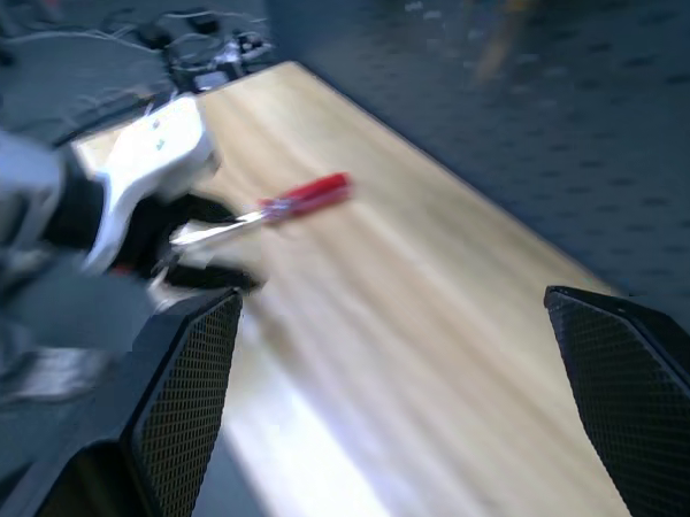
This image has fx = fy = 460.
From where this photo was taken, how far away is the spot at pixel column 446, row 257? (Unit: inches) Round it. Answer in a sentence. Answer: Looking through the camera, the spot at pixel column 446, row 257 is about 15 inches away.
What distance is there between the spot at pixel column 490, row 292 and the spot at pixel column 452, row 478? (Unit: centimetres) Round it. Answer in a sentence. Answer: The distance separating the spot at pixel column 490, row 292 and the spot at pixel column 452, row 478 is roughly 14 centimetres.
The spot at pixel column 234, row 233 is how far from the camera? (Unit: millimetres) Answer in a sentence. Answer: The distance between the lens and the spot at pixel column 234, row 233 is 419 millimetres.
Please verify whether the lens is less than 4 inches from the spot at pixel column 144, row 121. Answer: no
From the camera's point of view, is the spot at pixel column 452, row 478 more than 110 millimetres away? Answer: yes
